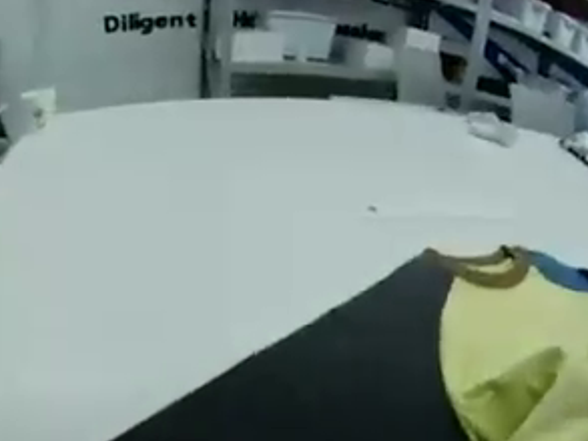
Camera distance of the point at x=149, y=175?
Approximately 52.6 cm.
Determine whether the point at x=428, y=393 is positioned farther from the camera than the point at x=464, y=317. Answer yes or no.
No.
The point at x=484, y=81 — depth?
It's roughly 289.7 cm from the lens.
